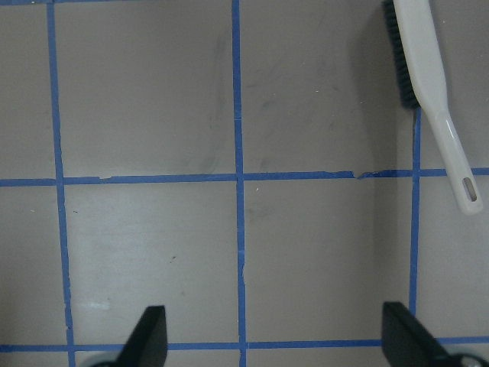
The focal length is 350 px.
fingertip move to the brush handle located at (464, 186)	Right by 23.1 cm, then up by 3.3 cm, then forward by 23.8 cm.
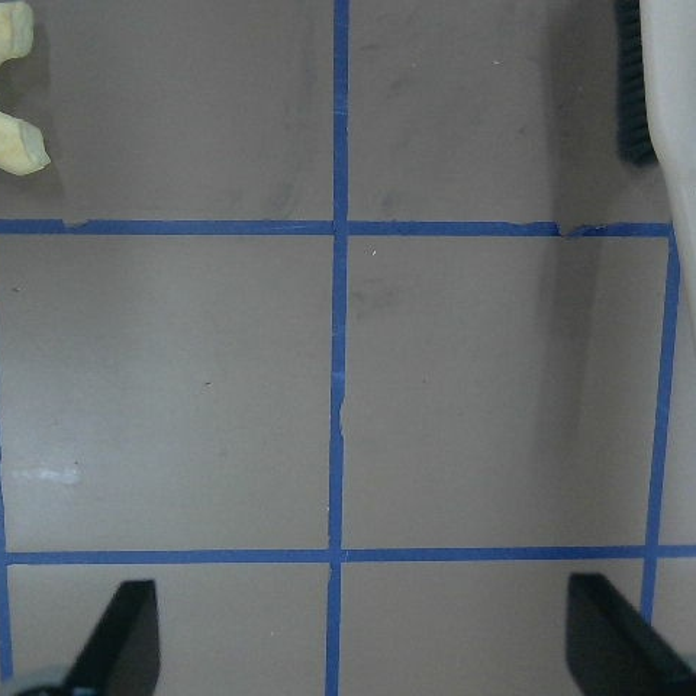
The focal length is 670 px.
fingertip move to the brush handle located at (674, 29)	Right by 21.1 cm, then up by 22.9 cm, then forward by 26.8 cm.
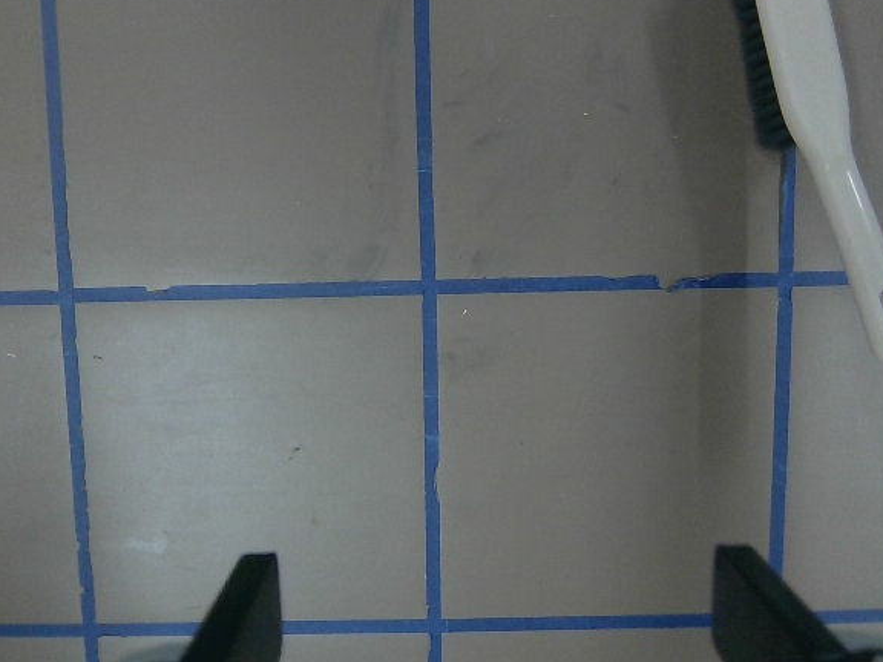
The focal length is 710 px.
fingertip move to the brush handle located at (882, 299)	Right by 23.4 cm, then up by 4.1 cm, then forward by 23.8 cm.
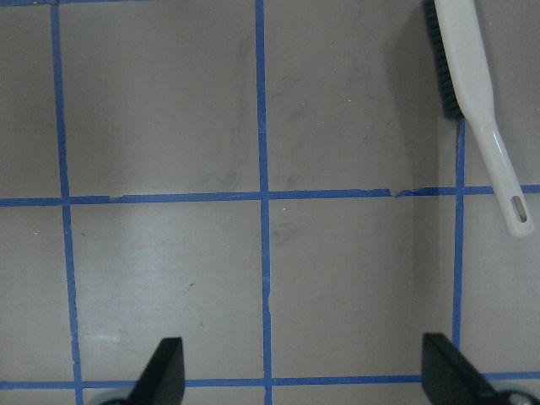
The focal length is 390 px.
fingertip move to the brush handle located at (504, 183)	Right by 22.5 cm, then up by 5.5 cm, then forward by 24.3 cm.
